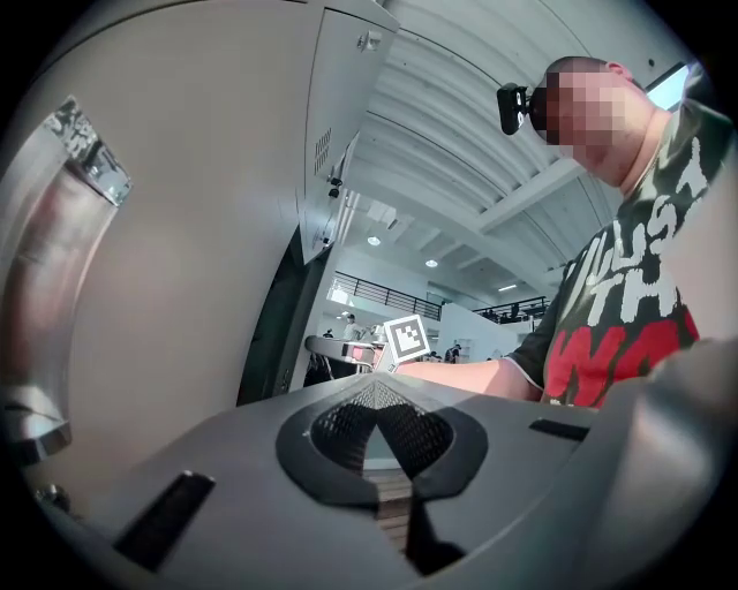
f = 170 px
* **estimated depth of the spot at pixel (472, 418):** 5.7 cm
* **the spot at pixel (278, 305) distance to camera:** 47.9 cm
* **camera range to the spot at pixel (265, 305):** 46.8 cm
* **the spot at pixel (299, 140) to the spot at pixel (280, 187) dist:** 5.9 cm
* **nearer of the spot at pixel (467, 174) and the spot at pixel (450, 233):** the spot at pixel (467, 174)
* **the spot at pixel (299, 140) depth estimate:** 15.0 cm
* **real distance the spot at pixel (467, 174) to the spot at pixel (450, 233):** 69.5 cm
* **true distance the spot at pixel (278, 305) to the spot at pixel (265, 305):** 3.8 cm
